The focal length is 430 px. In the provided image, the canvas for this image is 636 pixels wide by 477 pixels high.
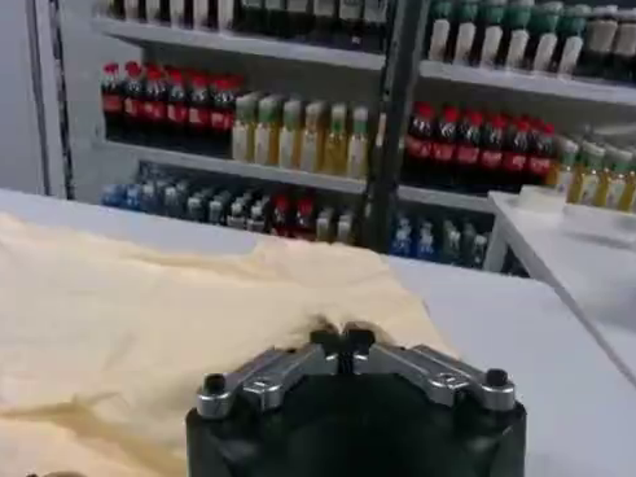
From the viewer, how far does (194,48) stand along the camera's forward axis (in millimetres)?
1551

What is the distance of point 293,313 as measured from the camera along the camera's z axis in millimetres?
417

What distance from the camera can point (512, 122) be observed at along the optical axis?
1267mm

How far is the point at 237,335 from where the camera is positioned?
1.223 ft

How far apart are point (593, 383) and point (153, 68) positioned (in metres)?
1.496

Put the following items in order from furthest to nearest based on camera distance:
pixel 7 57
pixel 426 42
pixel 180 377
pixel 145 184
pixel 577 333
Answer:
pixel 7 57
pixel 145 184
pixel 426 42
pixel 577 333
pixel 180 377

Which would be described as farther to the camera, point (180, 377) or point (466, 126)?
point (466, 126)

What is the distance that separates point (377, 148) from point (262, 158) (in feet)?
1.224

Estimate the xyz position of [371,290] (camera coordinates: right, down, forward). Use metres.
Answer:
(0.060, 0.059, 0.479)

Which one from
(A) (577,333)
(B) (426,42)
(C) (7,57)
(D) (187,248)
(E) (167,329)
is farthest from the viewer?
(C) (7,57)

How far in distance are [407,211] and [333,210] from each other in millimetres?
261

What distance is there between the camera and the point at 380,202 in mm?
1235

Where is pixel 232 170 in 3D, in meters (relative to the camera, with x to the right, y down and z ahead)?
(-0.264, -0.210, 1.343)

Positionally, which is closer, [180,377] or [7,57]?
[180,377]

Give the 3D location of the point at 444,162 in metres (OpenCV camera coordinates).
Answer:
(0.384, -0.228, 1.286)

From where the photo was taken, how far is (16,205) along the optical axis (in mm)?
597

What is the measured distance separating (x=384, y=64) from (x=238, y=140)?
48.8 centimetres

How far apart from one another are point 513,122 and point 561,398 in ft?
3.649

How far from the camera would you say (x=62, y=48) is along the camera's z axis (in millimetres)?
1253

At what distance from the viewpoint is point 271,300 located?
43.5cm

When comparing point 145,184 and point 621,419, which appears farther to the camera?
point 145,184

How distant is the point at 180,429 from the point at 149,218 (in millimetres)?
396

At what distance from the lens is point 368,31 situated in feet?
4.101
